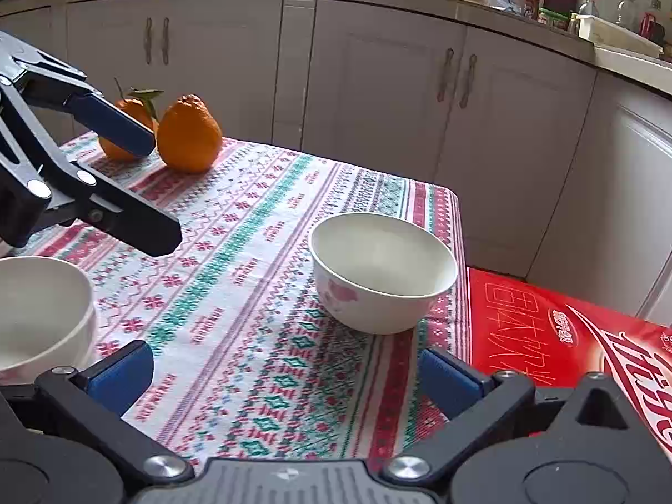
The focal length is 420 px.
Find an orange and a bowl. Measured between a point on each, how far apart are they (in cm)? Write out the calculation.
Orange: at (189, 136), depth ~ 45.6 cm
Bowl: at (380, 269), depth ~ 33.7 cm
Gap in the image plane ~ 24.1 cm
Depth gap = 45.6 - 33.7 = 11.9 cm
Straight-line distance = sqrt(gap in the image plane**2 + depth gap**2) = sqrt(24.1**2 + 11.9**2) = 26.9 cm
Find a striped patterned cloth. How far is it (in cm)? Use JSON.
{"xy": [256, 373], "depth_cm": 25.8}
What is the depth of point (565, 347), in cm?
30.5
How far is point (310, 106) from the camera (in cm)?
106.0
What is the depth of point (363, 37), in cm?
91.9
